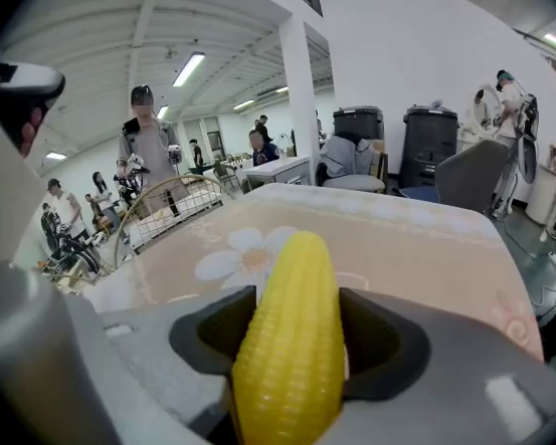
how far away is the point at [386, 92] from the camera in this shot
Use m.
1.30 metres

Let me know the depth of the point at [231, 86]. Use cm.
324 centimetres

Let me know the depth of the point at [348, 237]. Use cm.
22 centimetres

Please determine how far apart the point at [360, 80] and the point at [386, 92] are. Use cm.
42 centimetres

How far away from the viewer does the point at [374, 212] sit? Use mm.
255 millimetres

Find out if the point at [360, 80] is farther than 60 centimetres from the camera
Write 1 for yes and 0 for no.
1

